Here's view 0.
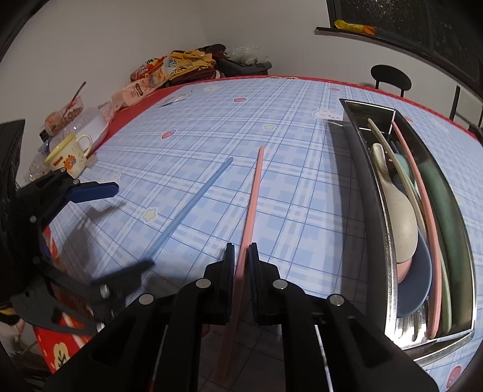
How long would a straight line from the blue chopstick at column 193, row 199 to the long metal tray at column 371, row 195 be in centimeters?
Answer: 15.8
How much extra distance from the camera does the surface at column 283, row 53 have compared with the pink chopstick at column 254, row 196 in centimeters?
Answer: 72.3
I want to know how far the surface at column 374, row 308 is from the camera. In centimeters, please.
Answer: 7.3
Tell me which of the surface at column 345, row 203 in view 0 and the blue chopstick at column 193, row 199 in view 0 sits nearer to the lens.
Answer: surface at column 345, row 203 in view 0
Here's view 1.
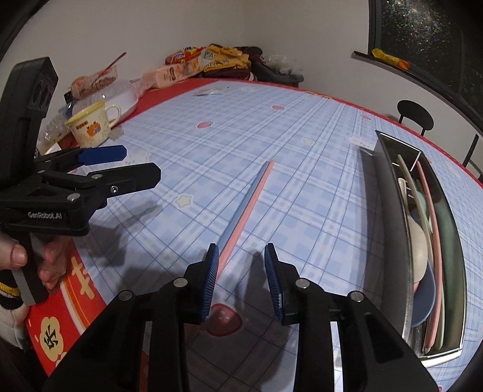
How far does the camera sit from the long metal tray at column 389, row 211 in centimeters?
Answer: 13.7
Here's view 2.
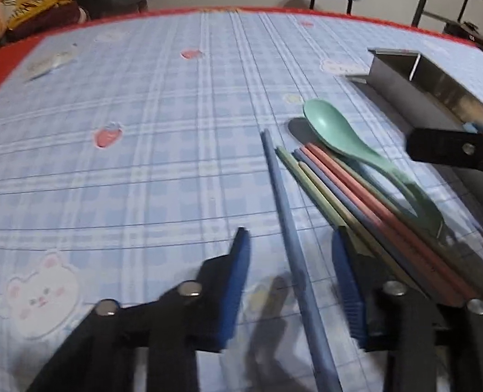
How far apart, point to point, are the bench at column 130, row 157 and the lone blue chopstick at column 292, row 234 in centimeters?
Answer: 13.2
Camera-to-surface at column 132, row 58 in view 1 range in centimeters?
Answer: 50.7
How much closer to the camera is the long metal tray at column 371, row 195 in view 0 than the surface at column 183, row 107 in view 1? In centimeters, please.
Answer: 27.6
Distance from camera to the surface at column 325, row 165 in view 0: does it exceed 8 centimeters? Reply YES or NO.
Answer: YES.
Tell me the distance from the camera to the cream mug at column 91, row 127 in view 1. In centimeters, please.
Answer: 25.9
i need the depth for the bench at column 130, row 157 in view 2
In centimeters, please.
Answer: 20.5
